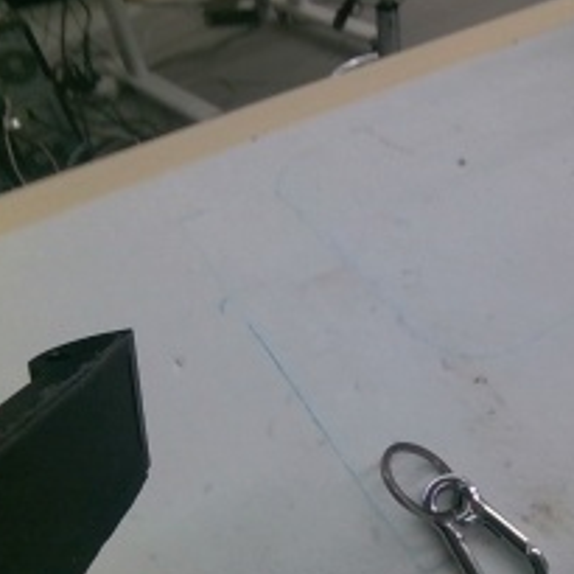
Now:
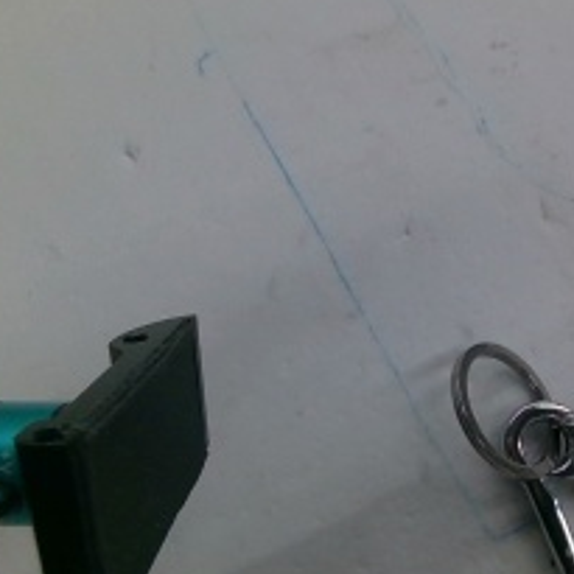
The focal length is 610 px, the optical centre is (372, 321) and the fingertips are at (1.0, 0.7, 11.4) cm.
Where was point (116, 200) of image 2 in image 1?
[169, 391]
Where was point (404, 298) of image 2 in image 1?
[355, 426]
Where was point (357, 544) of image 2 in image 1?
out of view
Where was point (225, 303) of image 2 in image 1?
[239, 443]
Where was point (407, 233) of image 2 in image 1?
[356, 388]
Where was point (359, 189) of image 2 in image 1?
[324, 366]
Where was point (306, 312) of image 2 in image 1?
[292, 442]
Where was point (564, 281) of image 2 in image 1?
[460, 405]
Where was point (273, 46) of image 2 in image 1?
[266, 290]
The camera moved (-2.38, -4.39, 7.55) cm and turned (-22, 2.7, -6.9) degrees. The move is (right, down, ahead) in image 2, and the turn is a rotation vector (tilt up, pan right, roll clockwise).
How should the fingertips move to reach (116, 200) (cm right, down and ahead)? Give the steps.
In image 1: (169, 391)
Lens distortion: small
Without the rotation = (169, 391) rotated by (22, -2.7, 6.9) degrees = (135, 123)
Parallax in y = 123 − 200 = -77 px
Pixels from centre = 123 − 321 = -198 px
Depth = (focal length × move down − pixels from centre × move ahead) ÷ parallax = (610 × (-4.39) − (-198) × 7.55) ÷ (-77) = (-2677.9 − (-1494.9)) ÷ (-77) = -1183 ÷ (-77) = 15.4 cm
Right of the camera = (x − centre x) × depth ÷ focal length = (116 − 372) × 15.4 ÷ 610 = -6.5 cm
Down from the camera = (y − centre y) × depth ÷ focal length = (200 − 321) × 15.4 ÷ 610 = -3.1 cm
From the fingertips = (right, down, depth) − fingertips = (-6.5, -3.1, 15.4) − (1.0, 0.7, 11.4) = (-7.5, -3.8, 4.0) cm
If I closed now, would that point be between the fingertips? no
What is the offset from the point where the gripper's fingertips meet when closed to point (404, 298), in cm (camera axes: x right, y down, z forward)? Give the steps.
In image 1: (355, 426)
Lens distortion: small
Without the rotation = (355, 426) rotated by (22, -2.7, 6.9) degrees = (327, 185)
Parallax in y = 185 − 298 = -113 px
Pixels from centre = 185 − 321 = -136 px
Depth = (focal length × move down − pixels from centre × move ahead) ÷ parallax = (610 × (-4.39) − (-136) × 7.55) ÷ (-113) = (-2677.9 − (-1026.8)) ÷ (-113) = -1651.1 ÷ (-113) = 14.6 cm
Right of the camera = (x − centre x) × depth ÷ focal length = (404 − 372) × 14.6 ÷ 610 = 0.8 cm
Down from the camera = (y − centre y) × depth ÷ focal length = (298 − 321) × 14.6 ÷ 610 = -0.6 cm
From the fingertips = (right, down, depth) − fingertips = (0.8, -0.6, 14.6) − (1.0, 0.7, 11.4) = (-0.2, -1.3, 3.2) cm
If I closed now, would that point be between the fingertips? no
